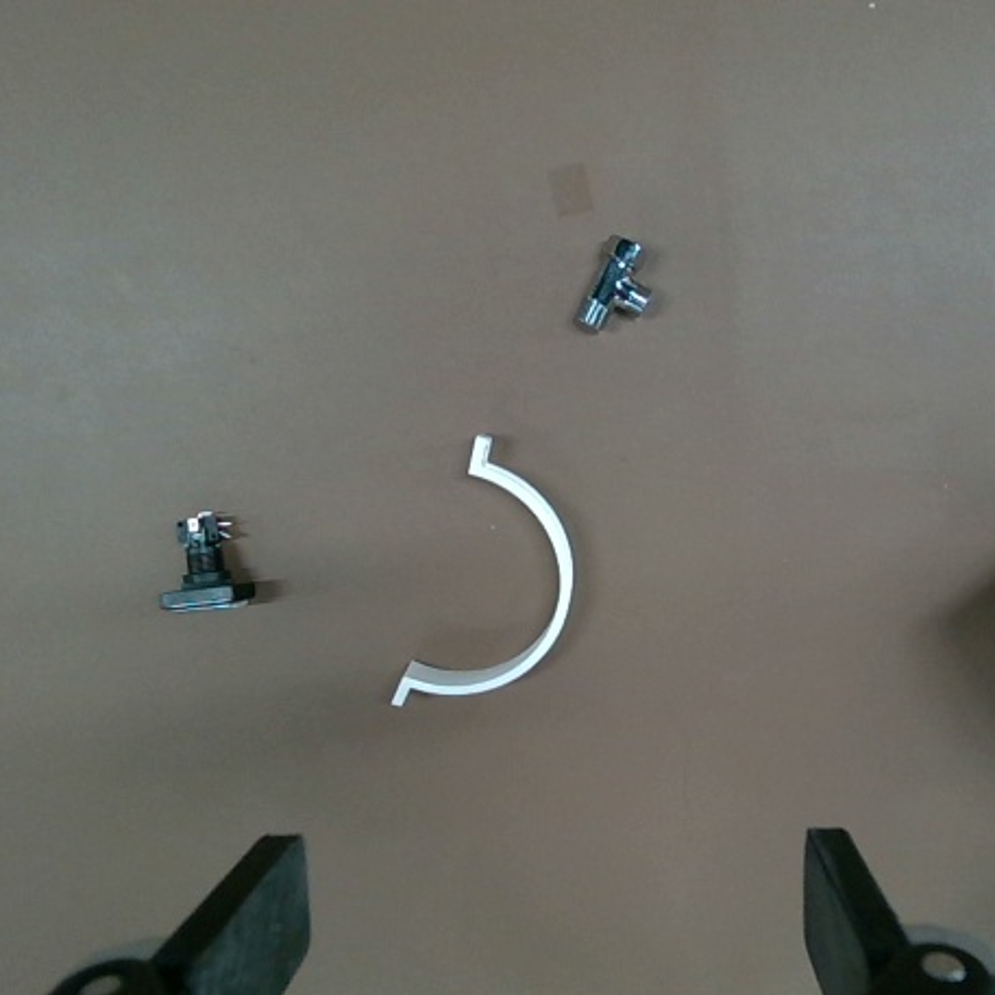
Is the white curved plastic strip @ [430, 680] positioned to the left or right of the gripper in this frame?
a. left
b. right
a

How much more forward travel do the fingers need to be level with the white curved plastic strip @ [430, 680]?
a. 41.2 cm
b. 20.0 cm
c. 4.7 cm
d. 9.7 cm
a

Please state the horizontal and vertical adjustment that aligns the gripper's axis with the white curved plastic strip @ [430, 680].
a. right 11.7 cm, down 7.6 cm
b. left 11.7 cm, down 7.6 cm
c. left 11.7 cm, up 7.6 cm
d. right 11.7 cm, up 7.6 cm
b

